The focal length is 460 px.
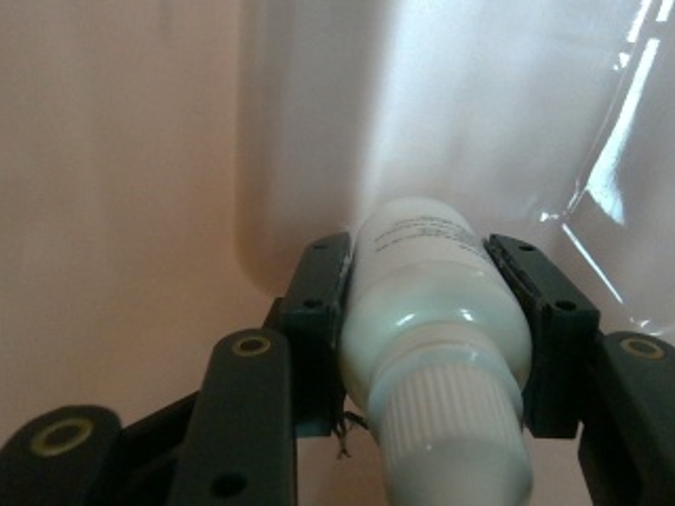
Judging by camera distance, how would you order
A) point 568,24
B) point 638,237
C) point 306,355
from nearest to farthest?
point 306,355 < point 568,24 < point 638,237

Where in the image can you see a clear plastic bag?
[610, 138]

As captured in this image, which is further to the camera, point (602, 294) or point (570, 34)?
point (602, 294)

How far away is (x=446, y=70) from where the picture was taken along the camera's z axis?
113 millimetres

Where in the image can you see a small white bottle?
(433, 317)

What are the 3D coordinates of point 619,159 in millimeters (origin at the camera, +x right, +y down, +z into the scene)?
(75, -25, 116)

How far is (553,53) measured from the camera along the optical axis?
107mm

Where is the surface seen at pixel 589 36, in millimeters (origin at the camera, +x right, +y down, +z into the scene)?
(60, -52, 105)

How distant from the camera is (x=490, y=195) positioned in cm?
12.6

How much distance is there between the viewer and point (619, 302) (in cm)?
13.4

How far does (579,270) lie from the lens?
0.433ft

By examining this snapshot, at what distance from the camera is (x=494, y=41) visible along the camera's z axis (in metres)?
0.108

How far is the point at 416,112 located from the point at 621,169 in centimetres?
5.7

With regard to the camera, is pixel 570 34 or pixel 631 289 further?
pixel 631 289

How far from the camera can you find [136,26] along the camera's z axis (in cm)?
11.6

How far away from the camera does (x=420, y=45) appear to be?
111 millimetres

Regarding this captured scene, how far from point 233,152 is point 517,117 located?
0.254 ft

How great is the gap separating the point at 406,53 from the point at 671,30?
63 millimetres

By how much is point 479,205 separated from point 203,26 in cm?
8.6
